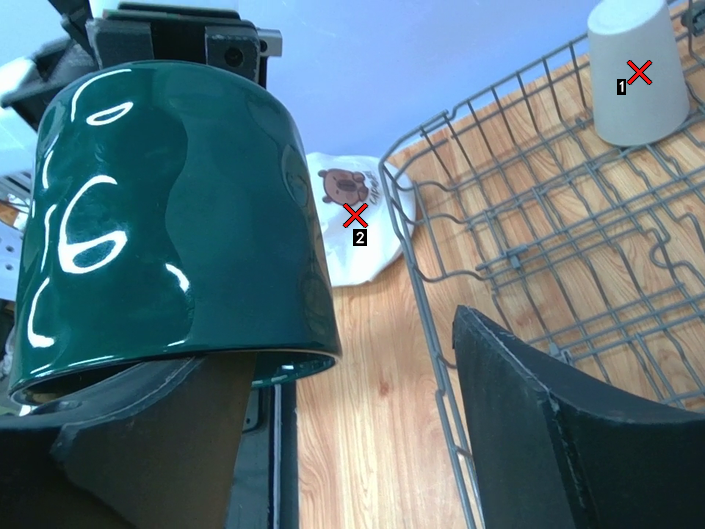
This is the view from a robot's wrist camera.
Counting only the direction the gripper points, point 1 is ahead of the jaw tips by 32cm.
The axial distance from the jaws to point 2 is 32cm.
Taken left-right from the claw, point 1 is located 26cm to the right.
